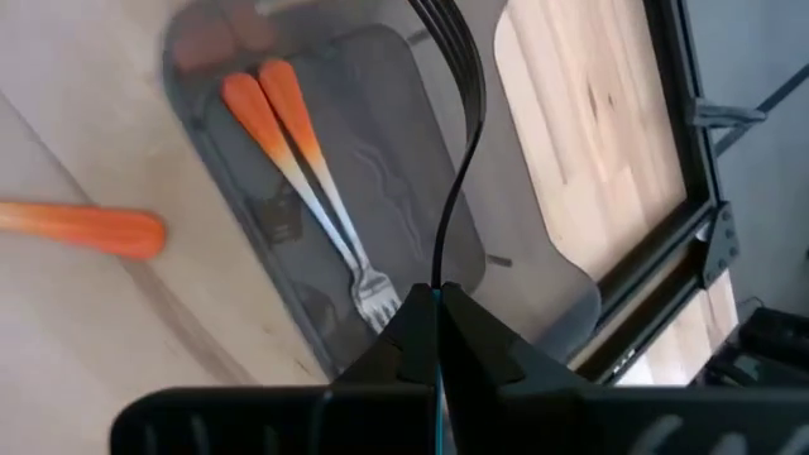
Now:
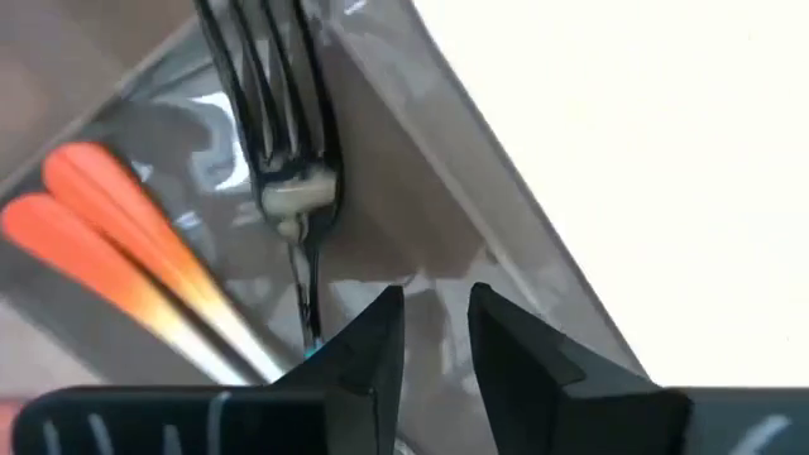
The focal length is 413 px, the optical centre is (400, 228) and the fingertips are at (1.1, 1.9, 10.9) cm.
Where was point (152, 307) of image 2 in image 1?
[286, 159]
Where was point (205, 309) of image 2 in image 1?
[315, 166]
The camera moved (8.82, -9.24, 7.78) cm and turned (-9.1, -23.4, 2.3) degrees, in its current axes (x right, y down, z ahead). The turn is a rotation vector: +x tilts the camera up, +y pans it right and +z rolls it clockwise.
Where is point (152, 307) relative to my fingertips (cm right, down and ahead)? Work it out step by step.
Same point in image 1: (286, 159)
Lens distortion: small
Without the rotation = (286, 159) rotated by (9.1, 23.4, -2.3) degrees = (453, 93)
Shift in x = 453 - 152 = 301 px
Pixels from centre = 453 - 400 = 53 px
Depth = (focal length · move right - pixels from centre · move ahead) / shift = (413 · 8.82 - 53 · 7.78) / 301 = (3642.66 - 412.34) / 301 = 3230.32 / 301 = 10.7 cm
Right of the camera = (x - centre x) · depth / focal length = (152 - 400) · 10.7 / 413 = -6.4 cm
Down from the camera = (y - centre y) · depth / focal length = (307 - 228) · 10.7 / 413 = 2.0 cm
Offset = (right, down, depth) - fingertips = (-6.4, 2.0, 10.7) - (1.1, 1.9, 10.9) = (-7.5, 0.1, -0.2) cm
Between the fingers? no
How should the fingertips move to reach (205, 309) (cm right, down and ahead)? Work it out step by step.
Same point in image 1: (315, 166)
Lens distortion: small
Without the rotation = (315, 166) rotated by (9.1, 23.4, -2.3) degrees = (482, 96)
Shift in x = 482 - 205 = 277 px
Pixels from centre = 482 - 400 = 82 px
Depth = (focal length · move right - pixels from centre · move ahead) / shift = (413 · 8.82 - 82 · 7.78) / 277 = (3642.66 - 637.96) / 277 = 3004.7 / 277 = 10.8 cm
Right of the camera = (x - centre x) · depth / focal length = (205 - 400) · 10.8 / 413 = -5.1 cm
Down from the camera = (y - centre y) · depth / focal length = (309 - 228) · 10.8 / 413 = 2.1 cm
Offset = (right, down, depth) - fingertips = (-5.1, 2.1, 10.8) - (1.1, 1.9, 10.9) = (-6.2, 0.2, -0.1) cm
Between the fingers? no
